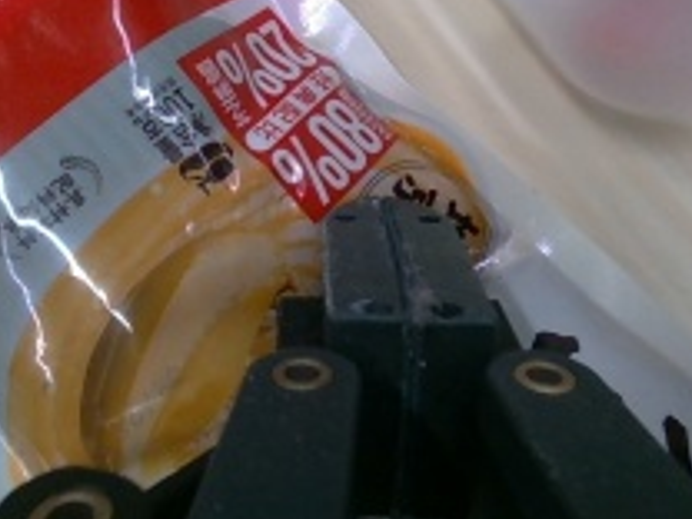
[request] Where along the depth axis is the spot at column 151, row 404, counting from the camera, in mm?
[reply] The z-distance from the camera to the spot at column 151, row 404 is 88mm.
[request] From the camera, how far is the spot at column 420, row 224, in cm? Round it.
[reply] The spot at column 420, row 224 appears at a camera distance of 9cm.
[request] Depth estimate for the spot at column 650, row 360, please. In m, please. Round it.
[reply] The spot at column 650, row 360 has a depth from the camera of 0.11m.
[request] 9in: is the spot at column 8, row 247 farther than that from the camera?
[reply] No
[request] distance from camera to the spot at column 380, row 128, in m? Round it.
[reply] Relative to the camera, the spot at column 380, row 128 sits at a depth of 0.10m.
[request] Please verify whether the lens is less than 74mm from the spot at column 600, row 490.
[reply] Yes
